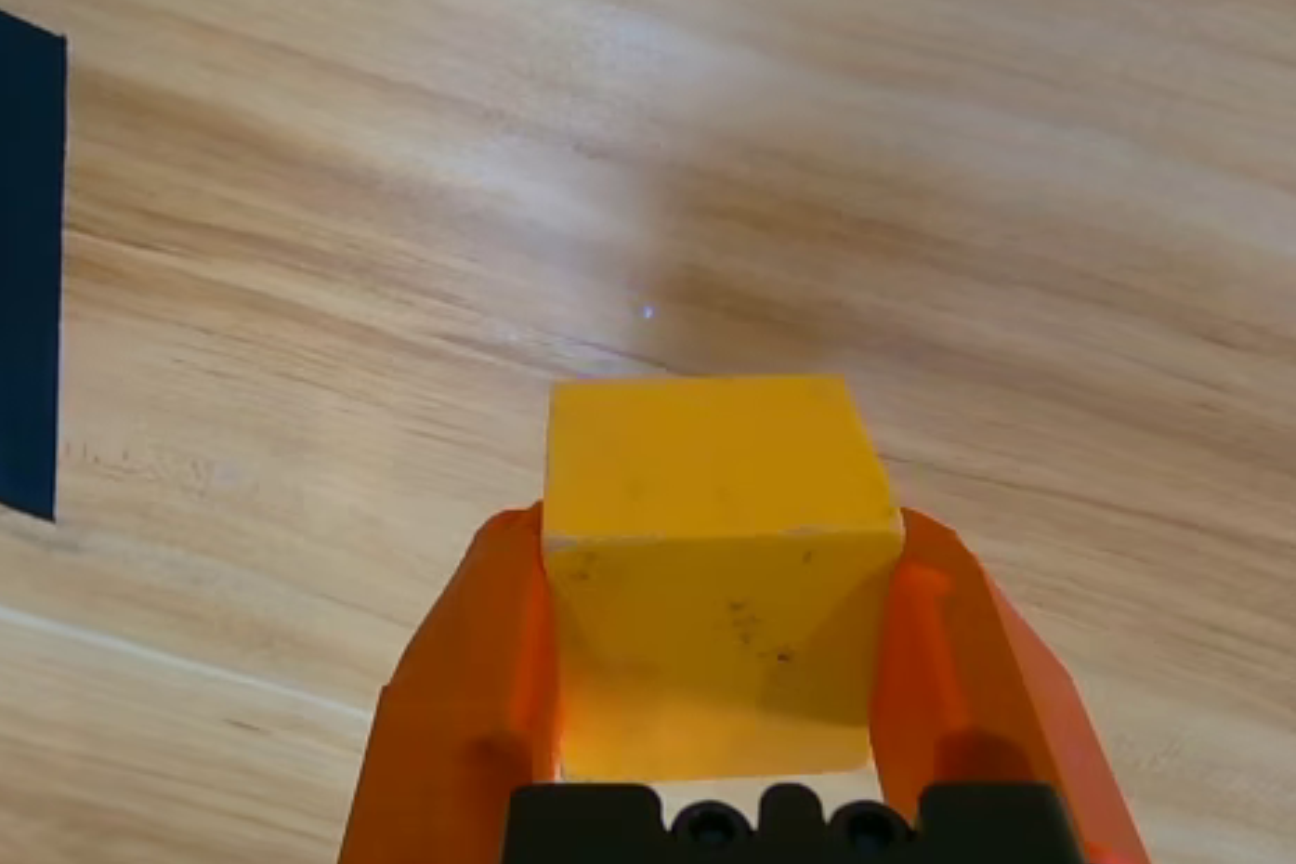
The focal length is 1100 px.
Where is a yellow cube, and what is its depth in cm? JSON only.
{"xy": [717, 511], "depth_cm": 12.6}
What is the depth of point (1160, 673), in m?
0.230
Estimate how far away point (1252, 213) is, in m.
0.185
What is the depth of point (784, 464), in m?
0.132
